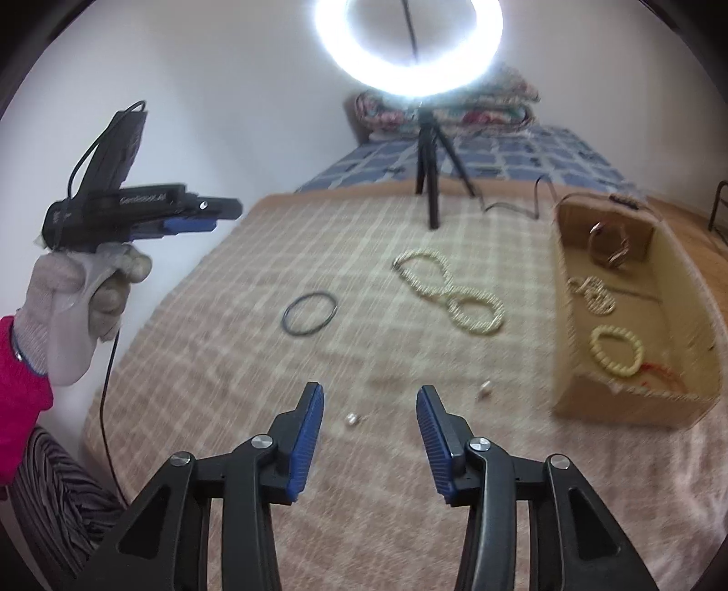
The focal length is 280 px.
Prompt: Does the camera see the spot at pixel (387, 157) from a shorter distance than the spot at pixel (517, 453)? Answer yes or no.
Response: No

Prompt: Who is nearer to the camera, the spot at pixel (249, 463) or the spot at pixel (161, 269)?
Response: The spot at pixel (249, 463)

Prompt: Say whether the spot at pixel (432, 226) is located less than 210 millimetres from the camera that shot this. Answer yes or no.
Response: No

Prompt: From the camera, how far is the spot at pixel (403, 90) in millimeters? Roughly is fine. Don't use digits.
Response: Three hundred six millimetres

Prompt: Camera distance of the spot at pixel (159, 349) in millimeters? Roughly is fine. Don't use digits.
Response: Three hundred sixty-six millimetres

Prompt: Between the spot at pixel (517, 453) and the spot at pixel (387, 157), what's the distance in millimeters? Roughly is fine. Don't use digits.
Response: Nine hundred four millimetres

